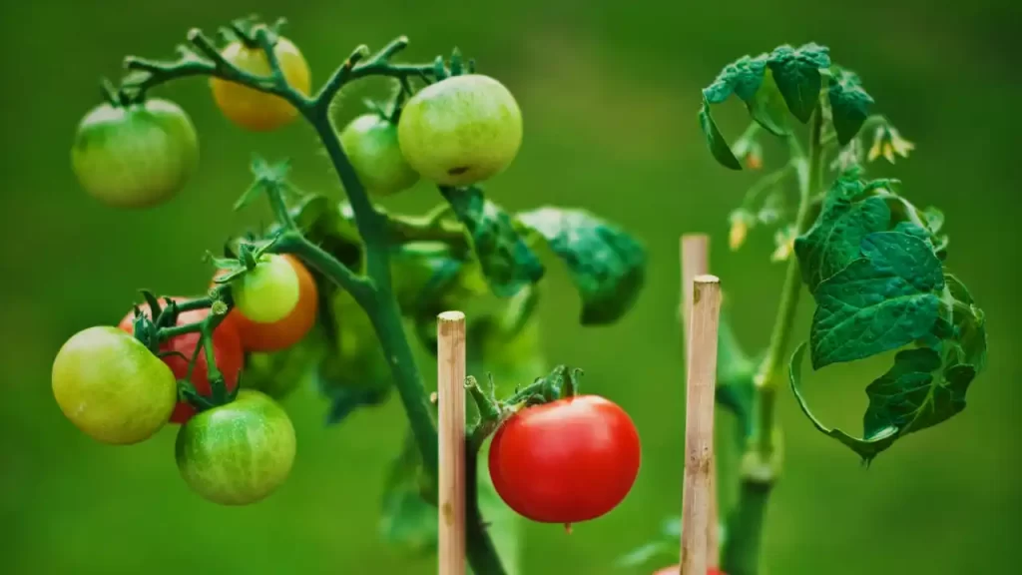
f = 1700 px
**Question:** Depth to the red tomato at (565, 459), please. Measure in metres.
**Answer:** 0.596 m

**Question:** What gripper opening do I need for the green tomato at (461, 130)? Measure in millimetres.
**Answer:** 45 mm

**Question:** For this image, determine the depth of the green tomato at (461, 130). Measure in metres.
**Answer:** 0.612 m

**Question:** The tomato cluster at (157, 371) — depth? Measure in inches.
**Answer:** 23.1 in

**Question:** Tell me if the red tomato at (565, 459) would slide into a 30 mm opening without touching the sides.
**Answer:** no

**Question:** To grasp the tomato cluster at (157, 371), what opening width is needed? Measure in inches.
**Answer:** 3.6 in

